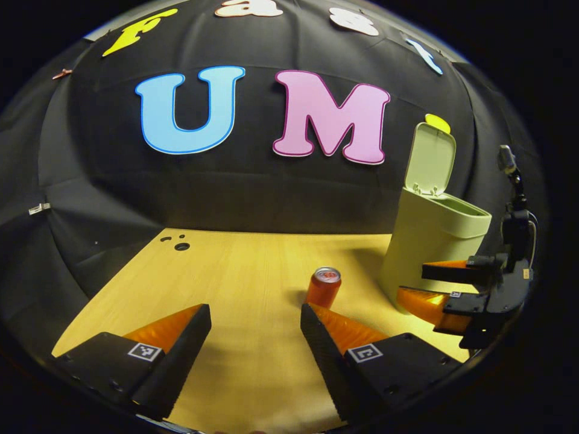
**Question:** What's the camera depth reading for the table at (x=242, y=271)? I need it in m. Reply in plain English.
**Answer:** That's 0.489m.

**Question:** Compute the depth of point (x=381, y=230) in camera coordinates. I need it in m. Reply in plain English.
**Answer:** The depth is 0.732m.

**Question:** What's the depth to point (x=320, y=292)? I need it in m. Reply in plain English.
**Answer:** Around 0.339m.

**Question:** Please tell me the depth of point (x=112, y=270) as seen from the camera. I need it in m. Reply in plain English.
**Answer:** Maybe 0.472m.

